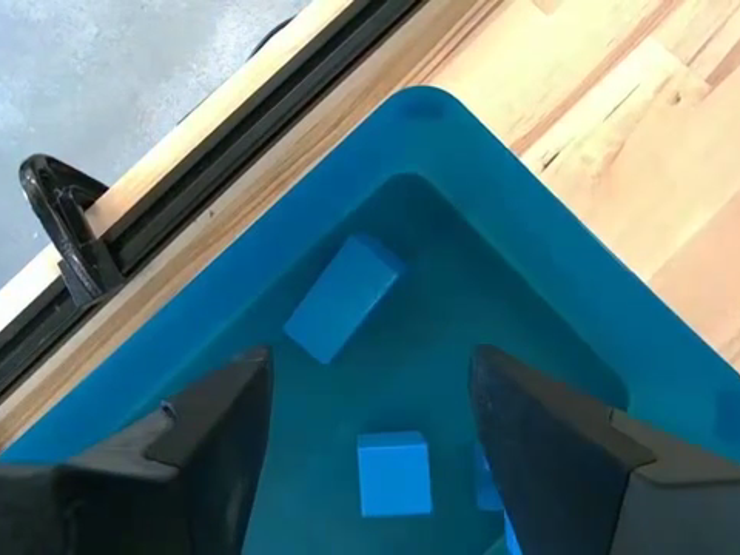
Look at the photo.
**Question:** Gripper-frame vertical error to the blue cube? (Unit: cm) Tell me briefly.
**Answer:** Offset is 9.4 cm down.

**Question:** How far is it, along the gripper's heading, from the fingertips to the blue bar? (Unit: cm) Tell me briefly.
**Answer:** Around 12.7 cm forward.

**Question:** What left-right shift would put the TCP in line with the blue bar? (Unit: cm) Tell me briefly.
**Answer:** About 0.7 cm left, I think.

**Question:** How far laterally do the gripper fingers have to travel to be aligned with the blue cube? (Unit: cm) Tell me briefly.
**Answer:** Approximately 1.5 cm right.

**Question:** How far in front of the end effector tip, along its axis, is the blue cube? (Unit: cm) Tell me briefly.
**Answer:** The blue cube is 7.8 cm ahead.

